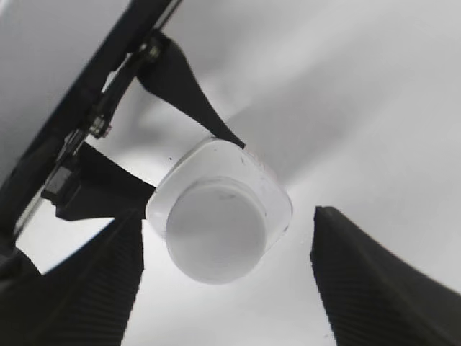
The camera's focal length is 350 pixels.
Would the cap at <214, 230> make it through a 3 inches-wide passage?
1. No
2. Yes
2.
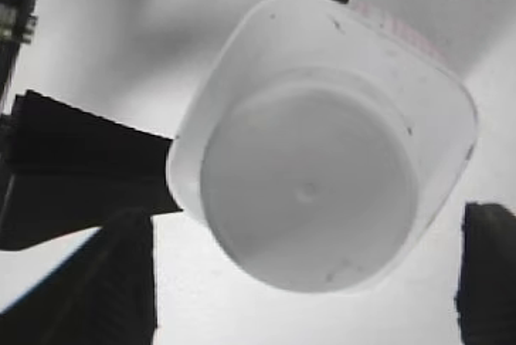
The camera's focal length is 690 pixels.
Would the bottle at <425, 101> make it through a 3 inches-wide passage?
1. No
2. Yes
2.
